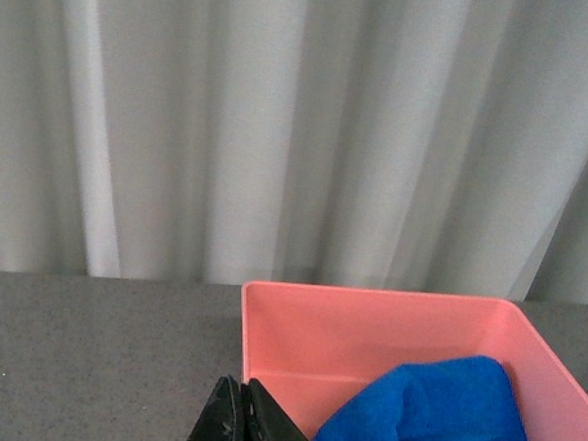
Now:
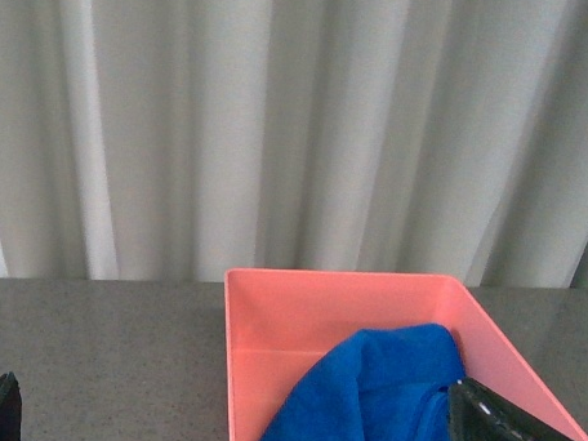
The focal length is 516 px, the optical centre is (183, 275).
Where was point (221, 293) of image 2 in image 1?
[235, 301]
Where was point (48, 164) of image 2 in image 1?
[43, 147]
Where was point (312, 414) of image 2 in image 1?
out of view
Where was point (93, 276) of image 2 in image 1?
[92, 273]
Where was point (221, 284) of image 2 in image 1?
[235, 289]
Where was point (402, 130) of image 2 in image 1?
[454, 123]
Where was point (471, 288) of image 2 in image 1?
[514, 302]
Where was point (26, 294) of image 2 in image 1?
[17, 292]
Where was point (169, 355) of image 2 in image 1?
[174, 374]
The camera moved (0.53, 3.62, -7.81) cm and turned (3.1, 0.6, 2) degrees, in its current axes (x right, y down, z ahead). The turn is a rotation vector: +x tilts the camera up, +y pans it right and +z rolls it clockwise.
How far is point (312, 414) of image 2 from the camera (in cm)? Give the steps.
Same point in image 1: out of view, so can't triangulate
Depth ~ 45.4 cm
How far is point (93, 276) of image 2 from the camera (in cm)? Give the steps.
Same point in image 1: (92, 273)
Lens distortion: small
Without the rotation = (92, 273) rotated by (-3.1, -0.6, -2) degrees = (87, 304)
Parallax in y = 304 - 276 = 28 px
Pixels from centre = 304 - 275 = 29 px
Depth = (focal length * move down - pixels from centre * move ahead) / parallax = (516 * 3.62 - 29 * (-7.81)) / 28 = (1867.92 - (-226.49)) / 28 = 2094.41 / 28 = 74.8 cm
